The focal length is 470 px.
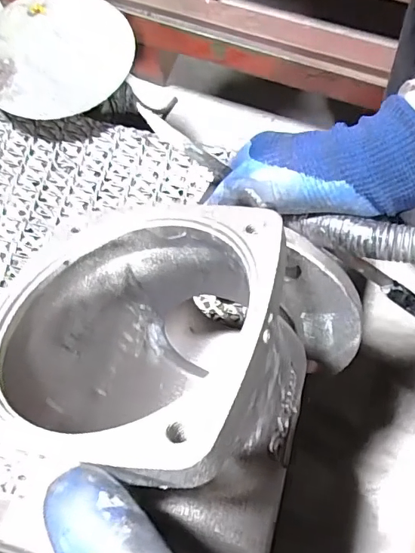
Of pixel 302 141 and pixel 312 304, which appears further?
pixel 312 304

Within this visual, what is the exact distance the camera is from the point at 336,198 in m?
0.257

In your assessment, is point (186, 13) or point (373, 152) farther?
point (186, 13)

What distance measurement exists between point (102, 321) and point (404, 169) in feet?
0.668

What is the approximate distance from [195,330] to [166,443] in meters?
0.198

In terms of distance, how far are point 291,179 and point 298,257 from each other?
0.048m

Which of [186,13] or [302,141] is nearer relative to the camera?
[302,141]

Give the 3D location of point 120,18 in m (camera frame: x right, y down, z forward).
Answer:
(-0.095, -0.280, 0.504)

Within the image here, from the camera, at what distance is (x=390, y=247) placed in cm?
25.1

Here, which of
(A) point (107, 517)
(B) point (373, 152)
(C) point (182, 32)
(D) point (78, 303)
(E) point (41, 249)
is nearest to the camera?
(A) point (107, 517)

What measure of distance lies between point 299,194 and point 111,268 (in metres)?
0.126

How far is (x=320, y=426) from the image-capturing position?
0.589m

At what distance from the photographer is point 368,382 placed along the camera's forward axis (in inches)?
23.82

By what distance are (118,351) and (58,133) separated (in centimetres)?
29.0

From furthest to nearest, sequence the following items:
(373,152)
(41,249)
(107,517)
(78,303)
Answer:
(41,249), (78,303), (373,152), (107,517)

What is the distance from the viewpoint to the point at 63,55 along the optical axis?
0.482m

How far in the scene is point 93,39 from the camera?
48.6cm

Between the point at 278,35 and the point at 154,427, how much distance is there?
2.014 feet

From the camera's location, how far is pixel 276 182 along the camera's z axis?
0.858ft

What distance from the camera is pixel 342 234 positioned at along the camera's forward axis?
26.2 centimetres

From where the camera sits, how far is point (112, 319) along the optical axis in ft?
1.043

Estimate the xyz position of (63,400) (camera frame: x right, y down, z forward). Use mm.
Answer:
(-84, 72, 277)

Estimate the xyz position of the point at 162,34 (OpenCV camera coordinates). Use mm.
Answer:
(-61, -328, 630)
